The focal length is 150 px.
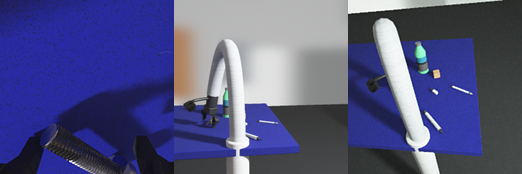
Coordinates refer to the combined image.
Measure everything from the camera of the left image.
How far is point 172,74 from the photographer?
0.469 ft

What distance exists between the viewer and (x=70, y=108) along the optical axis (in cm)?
13.1

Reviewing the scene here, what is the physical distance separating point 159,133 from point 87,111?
0.319 feet

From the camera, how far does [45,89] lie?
11.9cm

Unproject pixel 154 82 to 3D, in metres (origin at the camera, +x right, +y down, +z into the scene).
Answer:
(0.064, -0.005, 0.141)

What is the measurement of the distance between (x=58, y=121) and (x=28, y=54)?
0.063 metres

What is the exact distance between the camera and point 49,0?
9.5cm

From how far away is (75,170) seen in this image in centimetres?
16.5

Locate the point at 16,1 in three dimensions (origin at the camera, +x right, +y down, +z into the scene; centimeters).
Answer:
(-4.2, -5.2, 9.2)

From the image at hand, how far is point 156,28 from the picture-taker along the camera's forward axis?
0.394 ft

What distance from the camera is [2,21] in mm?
94

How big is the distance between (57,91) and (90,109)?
35 mm

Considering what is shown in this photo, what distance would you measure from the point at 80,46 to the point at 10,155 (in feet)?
0.377

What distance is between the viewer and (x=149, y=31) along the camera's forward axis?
120 millimetres
